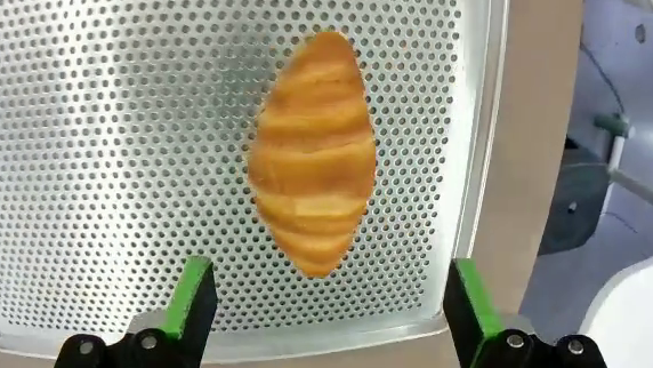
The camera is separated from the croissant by 20.5 cm.
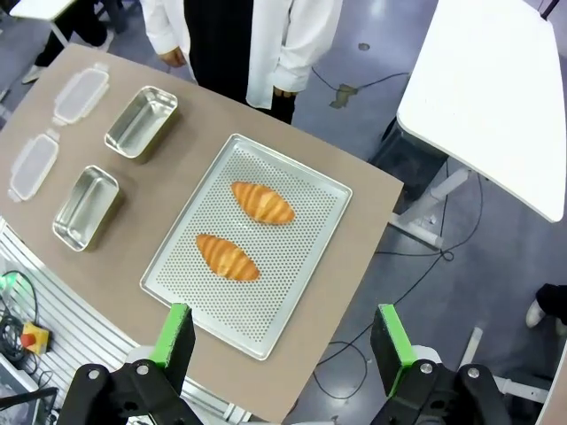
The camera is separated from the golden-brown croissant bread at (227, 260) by 60.8 cm.
